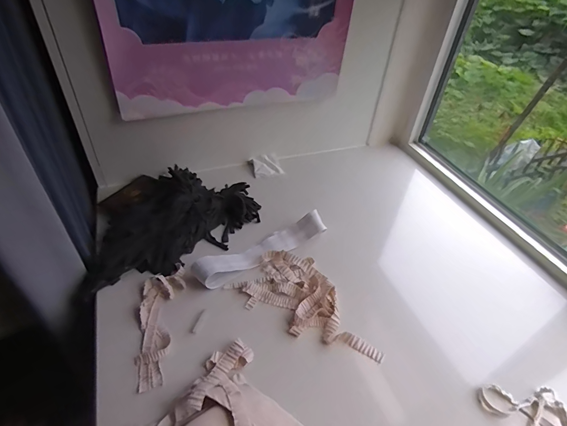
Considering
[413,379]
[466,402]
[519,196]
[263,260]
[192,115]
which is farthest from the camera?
[519,196]

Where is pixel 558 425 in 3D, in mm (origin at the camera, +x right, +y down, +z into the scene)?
(403, 312, 507)

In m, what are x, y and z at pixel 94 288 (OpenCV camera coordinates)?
(-0.343, 0.137, 0.624)

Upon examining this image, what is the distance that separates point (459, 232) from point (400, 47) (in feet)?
2.395

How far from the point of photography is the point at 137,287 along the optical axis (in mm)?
639

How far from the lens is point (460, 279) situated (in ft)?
4.285

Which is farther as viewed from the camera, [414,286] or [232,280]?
[414,286]

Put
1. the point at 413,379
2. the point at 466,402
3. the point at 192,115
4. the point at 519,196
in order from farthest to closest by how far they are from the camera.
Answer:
1. the point at 519,196
2. the point at 413,379
3. the point at 466,402
4. the point at 192,115

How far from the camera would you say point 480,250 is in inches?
50.14

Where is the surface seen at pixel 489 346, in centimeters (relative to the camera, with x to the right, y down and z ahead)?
(73.5, 47.5, 123.3)

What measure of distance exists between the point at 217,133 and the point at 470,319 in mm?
1127

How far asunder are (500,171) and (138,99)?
7.787ft

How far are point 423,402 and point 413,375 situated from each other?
0.099 metres

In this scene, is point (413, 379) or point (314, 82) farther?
point (413, 379)

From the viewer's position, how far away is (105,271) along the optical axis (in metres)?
0.644

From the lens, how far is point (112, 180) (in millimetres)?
832

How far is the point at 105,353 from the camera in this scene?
0.543 meters

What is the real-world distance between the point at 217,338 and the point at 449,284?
105.8 cm

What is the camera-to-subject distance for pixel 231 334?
586 mm

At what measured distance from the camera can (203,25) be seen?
27.40 inches

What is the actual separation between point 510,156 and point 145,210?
2580 mm

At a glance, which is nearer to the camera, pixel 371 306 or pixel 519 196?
pixel 371 306

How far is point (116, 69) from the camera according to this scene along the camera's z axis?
746 mm
